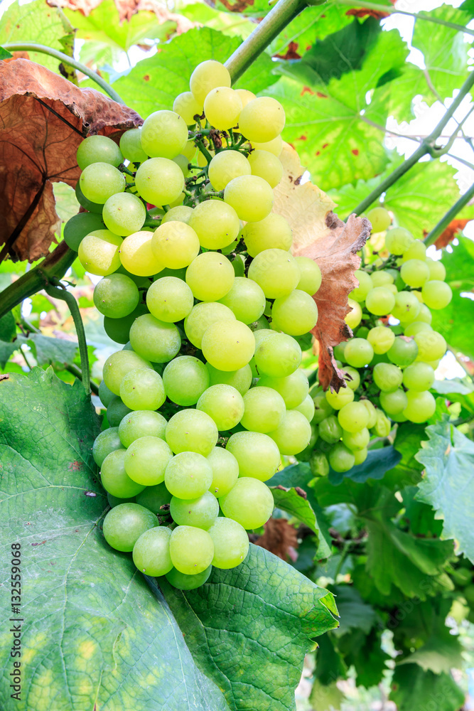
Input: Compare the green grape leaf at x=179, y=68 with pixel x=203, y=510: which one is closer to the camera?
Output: pixel x=203, y=510
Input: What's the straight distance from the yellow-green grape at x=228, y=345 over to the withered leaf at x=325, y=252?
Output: 8.2 cm
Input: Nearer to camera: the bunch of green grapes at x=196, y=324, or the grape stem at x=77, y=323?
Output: the bunch of green grapes
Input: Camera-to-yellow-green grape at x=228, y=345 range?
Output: 22.5 cm
